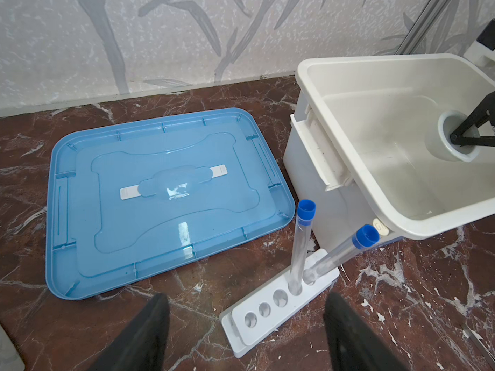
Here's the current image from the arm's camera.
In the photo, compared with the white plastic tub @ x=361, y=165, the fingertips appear lower.
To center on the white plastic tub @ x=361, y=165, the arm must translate right.
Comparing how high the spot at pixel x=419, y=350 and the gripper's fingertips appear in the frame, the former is lower.
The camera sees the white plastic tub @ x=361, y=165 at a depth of 22.7 cm.
